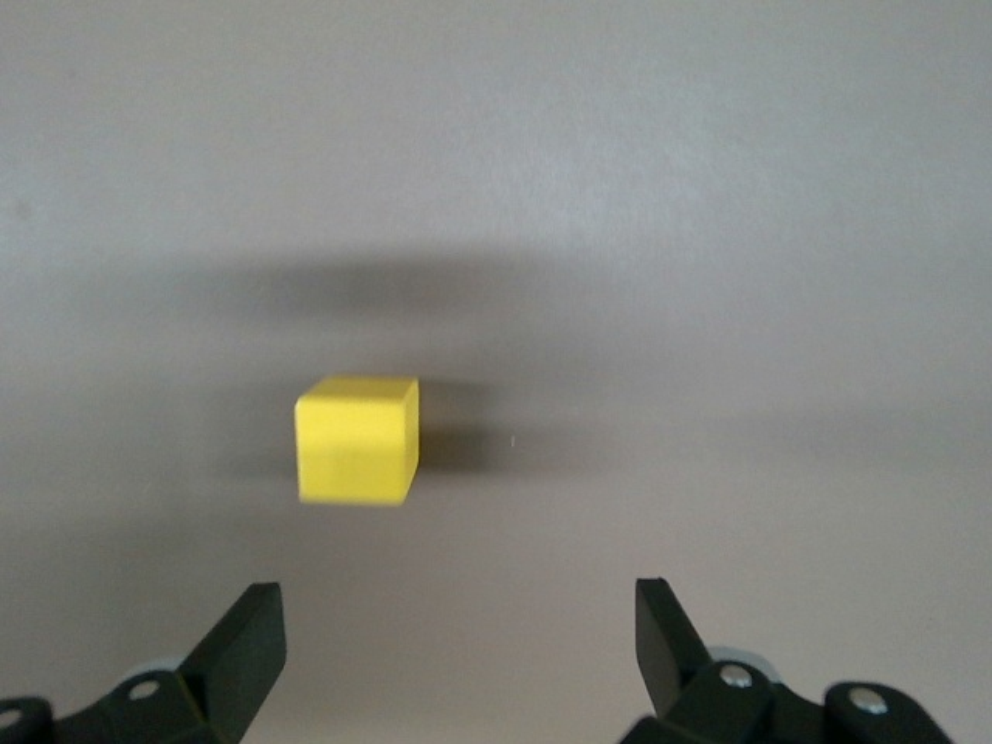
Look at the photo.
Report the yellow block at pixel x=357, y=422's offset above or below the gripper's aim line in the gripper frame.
Up by 0.024 metres.
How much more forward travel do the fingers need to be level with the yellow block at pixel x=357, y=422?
Approx. 0.121 metres.
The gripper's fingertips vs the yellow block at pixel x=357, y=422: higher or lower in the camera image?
Lower.
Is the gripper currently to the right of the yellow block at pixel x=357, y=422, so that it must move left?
Yes
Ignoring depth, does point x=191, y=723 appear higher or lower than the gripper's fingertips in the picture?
Lower.
